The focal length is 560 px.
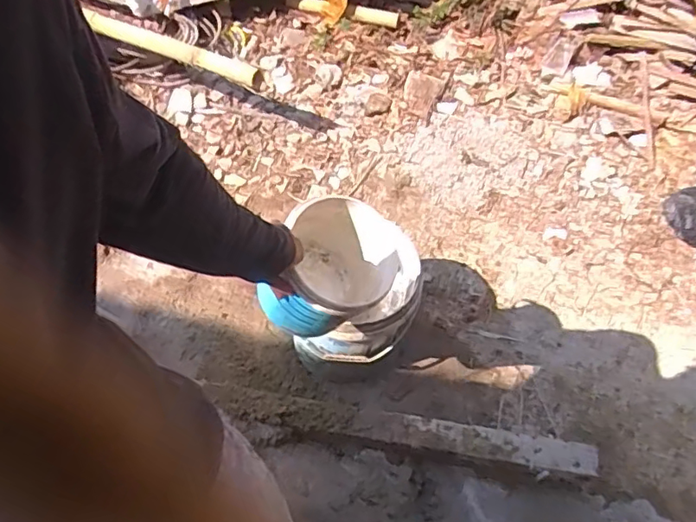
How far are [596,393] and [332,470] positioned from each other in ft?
2.33

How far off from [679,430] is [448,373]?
0.58 metres

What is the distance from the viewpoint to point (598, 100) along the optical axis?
1.97 m

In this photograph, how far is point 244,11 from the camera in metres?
2.09

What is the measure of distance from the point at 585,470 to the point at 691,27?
5.291 feet

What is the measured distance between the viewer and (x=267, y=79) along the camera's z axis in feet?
6.39

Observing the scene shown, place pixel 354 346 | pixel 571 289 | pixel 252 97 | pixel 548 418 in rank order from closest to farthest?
pixel 354 346 < pixel 548 418 < pixel 571 289 < pixel 252 97

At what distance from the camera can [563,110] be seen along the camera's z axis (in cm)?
195.8

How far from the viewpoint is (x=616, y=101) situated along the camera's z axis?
1.97 meters

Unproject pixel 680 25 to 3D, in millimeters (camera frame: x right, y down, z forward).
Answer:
(1170, -829, 1998)

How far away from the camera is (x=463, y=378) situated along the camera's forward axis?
1453mm

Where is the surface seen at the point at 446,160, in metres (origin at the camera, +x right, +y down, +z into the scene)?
(0.319, -0.326, 1.820)

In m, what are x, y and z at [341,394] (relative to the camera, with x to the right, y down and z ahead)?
(-0.016, 0.335, 1.402)

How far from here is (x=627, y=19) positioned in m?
2.03

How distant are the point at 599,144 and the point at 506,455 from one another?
1.17m

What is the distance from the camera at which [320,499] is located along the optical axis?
1.19 metres

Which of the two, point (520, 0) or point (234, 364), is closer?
point (234, 364)

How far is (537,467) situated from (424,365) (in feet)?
1.17

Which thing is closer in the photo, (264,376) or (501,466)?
(501,466)

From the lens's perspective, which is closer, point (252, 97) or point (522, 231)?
point (522, 231)

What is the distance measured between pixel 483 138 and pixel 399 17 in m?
0.59

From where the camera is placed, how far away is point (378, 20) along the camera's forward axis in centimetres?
207.0

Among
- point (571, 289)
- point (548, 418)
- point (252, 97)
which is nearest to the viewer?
point (548, 418)
